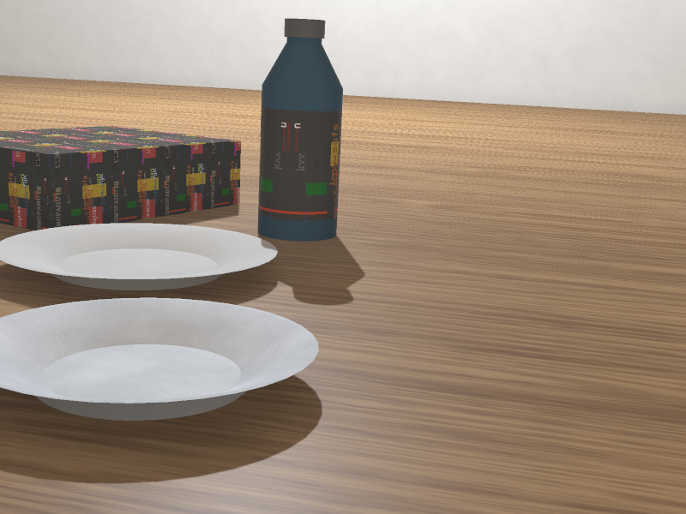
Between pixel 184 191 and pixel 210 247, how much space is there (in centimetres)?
18.4

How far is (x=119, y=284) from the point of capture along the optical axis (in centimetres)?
55.4

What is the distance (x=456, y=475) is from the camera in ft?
1.09

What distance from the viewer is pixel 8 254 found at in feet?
1.89

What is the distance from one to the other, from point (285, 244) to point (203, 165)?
161 millimetres

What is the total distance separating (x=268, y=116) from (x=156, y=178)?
12.6 cm

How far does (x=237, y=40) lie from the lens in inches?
129.99

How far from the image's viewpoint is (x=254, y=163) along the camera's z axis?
1.21 meters

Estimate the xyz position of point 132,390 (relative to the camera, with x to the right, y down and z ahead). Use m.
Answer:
(-0.083, 0.053, 0.389)

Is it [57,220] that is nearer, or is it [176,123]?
[57,220]

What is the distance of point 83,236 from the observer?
2.142 feet

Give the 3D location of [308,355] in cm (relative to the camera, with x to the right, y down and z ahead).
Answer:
(-1.4, 4.0, 40.0)

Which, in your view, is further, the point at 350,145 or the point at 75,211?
the point at 350,145

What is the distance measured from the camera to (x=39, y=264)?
0.57 meters

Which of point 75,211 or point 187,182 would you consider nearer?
point 75,211

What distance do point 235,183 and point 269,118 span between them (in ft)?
0.54

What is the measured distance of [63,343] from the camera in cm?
43.3
